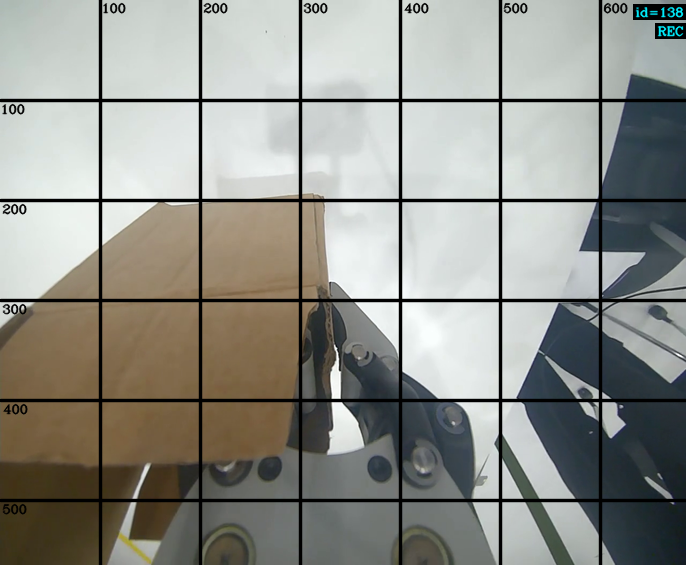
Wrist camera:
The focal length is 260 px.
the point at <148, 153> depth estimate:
175 mm.
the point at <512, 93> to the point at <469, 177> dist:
62 mm.
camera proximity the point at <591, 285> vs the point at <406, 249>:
The point at <406, 249>.
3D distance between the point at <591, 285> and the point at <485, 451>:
416 mm.
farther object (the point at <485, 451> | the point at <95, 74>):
The point at <485, 451>.
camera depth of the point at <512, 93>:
172 mm.
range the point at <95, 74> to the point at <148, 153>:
57 mm.
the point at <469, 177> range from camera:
196 mm.
